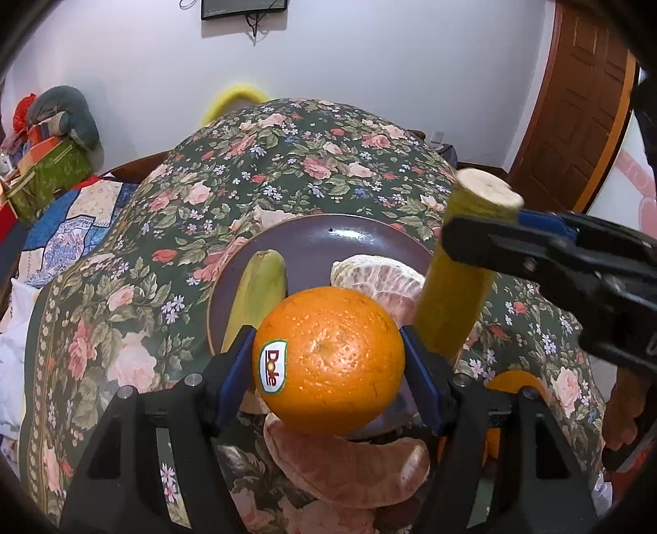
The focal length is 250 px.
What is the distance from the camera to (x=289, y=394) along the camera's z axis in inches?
3.10

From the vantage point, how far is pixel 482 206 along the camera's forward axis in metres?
0.083

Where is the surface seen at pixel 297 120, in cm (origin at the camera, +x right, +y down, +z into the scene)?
(-6.1, -28.0, 43.0)

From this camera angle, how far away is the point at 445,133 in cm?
146.3

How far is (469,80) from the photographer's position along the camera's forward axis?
3.704 feet

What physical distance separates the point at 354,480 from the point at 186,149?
582 mm

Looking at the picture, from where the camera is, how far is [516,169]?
160.4 cm

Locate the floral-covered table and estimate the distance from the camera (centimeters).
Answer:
(288,164), 35.3 centimeters

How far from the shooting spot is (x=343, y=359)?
81 millimetres

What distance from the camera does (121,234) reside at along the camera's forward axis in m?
0.303

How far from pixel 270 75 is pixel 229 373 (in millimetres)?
1372

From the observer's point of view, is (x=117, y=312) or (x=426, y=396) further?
(x=117, y=312)

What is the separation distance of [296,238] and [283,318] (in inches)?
5.62

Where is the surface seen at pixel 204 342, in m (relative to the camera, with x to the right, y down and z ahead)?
(-0.089, 0.055, 0.158)

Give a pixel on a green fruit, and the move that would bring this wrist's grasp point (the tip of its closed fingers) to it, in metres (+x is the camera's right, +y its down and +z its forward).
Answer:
[261,292], offset (-0.043, -0.017, 0.027)

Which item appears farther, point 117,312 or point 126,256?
point 126,256

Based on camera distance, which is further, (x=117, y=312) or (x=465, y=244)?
(x=117, y=312)

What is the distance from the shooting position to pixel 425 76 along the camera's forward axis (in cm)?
111.2

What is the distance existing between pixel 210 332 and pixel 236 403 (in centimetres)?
9.6

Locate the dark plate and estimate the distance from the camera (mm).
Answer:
[320, 242], 230 mm
